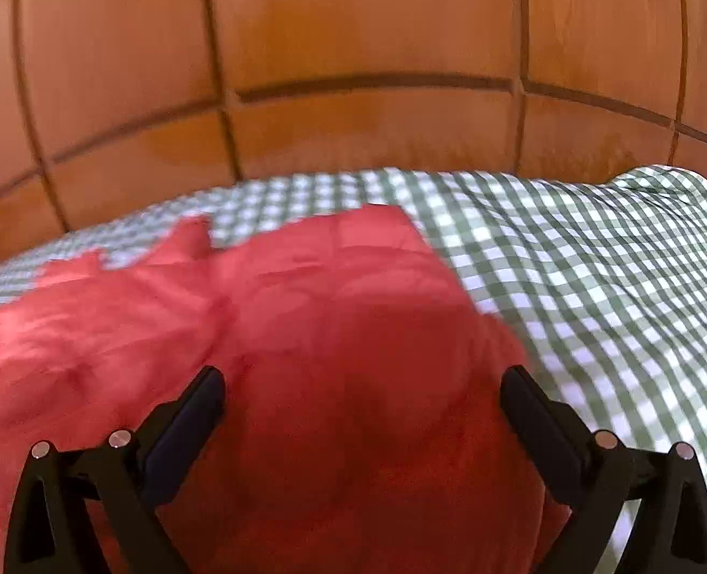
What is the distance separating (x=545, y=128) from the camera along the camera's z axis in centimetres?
37.7

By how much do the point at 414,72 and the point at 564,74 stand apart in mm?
213

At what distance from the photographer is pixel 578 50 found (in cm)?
28.6

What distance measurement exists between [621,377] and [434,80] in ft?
1.238

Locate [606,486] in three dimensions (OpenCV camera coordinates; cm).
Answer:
(5.4, 4.4, 4.7)

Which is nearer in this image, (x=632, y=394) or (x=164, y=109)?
(x=632, y=394)

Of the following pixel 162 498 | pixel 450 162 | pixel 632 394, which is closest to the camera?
pixel 162 498

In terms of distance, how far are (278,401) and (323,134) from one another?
363 millimetres

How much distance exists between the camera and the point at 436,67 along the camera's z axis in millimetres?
334

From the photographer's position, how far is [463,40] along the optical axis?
0.304 m

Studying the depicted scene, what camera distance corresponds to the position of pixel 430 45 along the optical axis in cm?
31.3

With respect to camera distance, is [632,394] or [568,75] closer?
[632,394]

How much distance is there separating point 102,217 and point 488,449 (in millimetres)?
613

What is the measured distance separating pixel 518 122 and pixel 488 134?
5.0cm

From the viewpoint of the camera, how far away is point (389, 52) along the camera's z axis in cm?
32.2

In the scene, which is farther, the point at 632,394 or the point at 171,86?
the point at 171,86

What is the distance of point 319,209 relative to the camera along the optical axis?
410 millimetres

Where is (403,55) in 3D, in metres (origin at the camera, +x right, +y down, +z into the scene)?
(0.058, -0.275, 0.324)

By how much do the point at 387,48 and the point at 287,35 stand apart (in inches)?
4.66

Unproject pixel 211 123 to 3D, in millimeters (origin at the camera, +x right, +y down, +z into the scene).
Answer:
(-186, -211, 369)

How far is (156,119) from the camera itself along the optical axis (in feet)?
1.145

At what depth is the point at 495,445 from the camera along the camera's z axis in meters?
0.099

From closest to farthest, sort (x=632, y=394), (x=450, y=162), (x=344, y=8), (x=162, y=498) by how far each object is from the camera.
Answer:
(x=162, y=498), (x=632, y=394), (x=344, y=8), (x=450, y=162)
